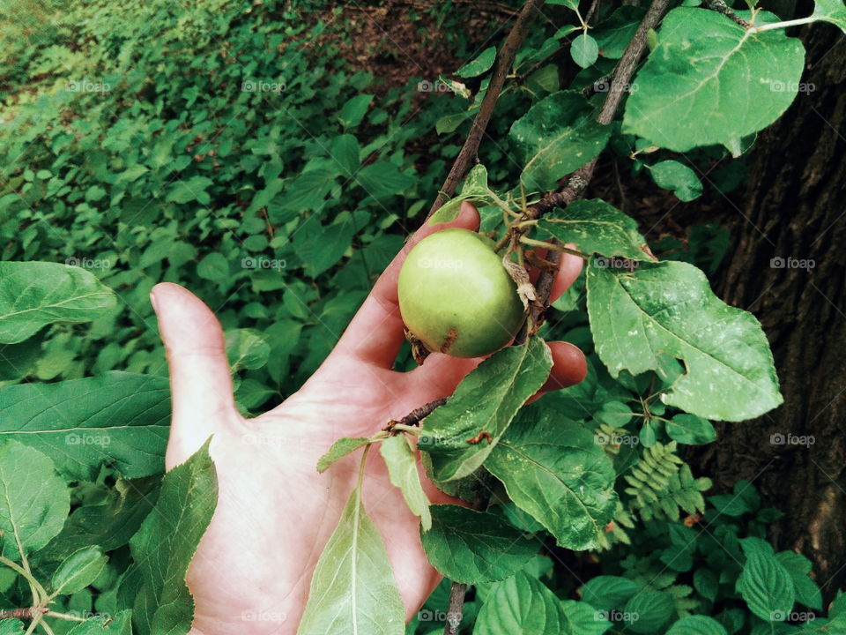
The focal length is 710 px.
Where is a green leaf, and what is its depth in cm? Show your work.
Position in the image: (684, 337)
Edges: (587, 275), (779, 402)
Span in pixels = √((779 − 587)² + (402 − 275)²) = 230 px
Physical span ≈ 7.4 cm
Depth = focal length × physical span ÷ span in pixels = 710 × 7.4 ÷ 230 = 22.8 cm
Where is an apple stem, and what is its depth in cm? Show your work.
Position in the image: (553, 247)
Edges: (520, 239), (589, 257)
Span in pixels = √((589 − 520)² + (257 − 239)²) = 71 px
Physical span ≈ 2.5 cm
Depth = focal length × physical span ÷ span in pixels = 710 × 2.5 ÷ 71 = 25.0 cm
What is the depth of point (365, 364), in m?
0.357
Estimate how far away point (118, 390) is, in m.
0.271
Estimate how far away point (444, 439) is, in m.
0.233
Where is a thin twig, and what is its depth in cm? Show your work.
Position in the image: (417, 414)
Edges: (383, 429), (448, 398)
Span in pixels = √((448 − 383)² + (429 − 398)²) = 72 px
Physical span ≈ 2.7 cm
Depth = focal length × physical span ÷ span in pixels = 710 × 2.7 ÷ 72 = 26.6 cm
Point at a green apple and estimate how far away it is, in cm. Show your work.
Position in the image: (458, 295)
Edges: (420, 241), (497, 349)
Span in pixels = √((497 − 420)² + (349 − 241)²) = 133 px
Physical span ≈ 4.8 cm
Depth = focal length × physical span ÷ span in pixels = 710 × 4.8 ÷ 133 = 25.6 cm
